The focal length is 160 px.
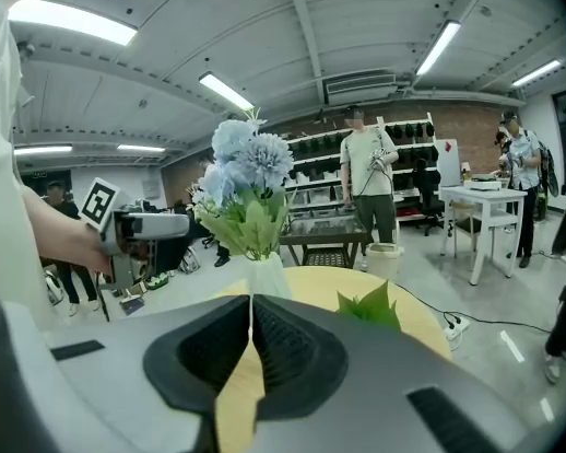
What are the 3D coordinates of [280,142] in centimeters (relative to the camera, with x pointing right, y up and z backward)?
(-0.1, 8.6, -15.9)

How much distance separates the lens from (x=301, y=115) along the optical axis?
328.7cm

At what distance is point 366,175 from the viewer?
1528 millimetres

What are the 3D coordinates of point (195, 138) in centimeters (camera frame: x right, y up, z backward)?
(-247.1, 254.9, -394.4)

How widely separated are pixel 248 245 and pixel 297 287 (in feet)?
1.147

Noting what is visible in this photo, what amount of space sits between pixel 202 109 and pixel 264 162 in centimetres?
335.6

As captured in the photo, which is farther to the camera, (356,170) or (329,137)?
(329,137)

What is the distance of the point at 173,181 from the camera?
445.4 centimetres

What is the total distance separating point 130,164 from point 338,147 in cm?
550.7

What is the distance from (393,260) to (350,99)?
130.03 inches

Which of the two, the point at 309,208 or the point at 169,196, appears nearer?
the point at 309,208

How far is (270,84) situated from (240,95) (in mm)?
718

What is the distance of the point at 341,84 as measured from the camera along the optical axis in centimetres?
236.2

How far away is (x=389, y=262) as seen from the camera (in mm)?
1279

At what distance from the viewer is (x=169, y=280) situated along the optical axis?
195.3 cm

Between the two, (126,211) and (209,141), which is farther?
(209,141)

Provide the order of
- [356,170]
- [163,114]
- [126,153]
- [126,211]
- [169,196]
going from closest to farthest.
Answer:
[126,211] < [356,170] < [163,114] < [126,153] < [169,196]

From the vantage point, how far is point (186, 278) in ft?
6.639

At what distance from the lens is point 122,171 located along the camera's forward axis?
335.4 centimetres

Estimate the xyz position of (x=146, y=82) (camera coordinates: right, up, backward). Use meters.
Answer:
(-1.703, 1.898, -1.248)

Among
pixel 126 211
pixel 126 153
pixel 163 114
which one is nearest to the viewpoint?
pixel 126 211

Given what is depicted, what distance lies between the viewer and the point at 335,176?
2975 millimetres

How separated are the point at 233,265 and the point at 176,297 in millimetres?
955
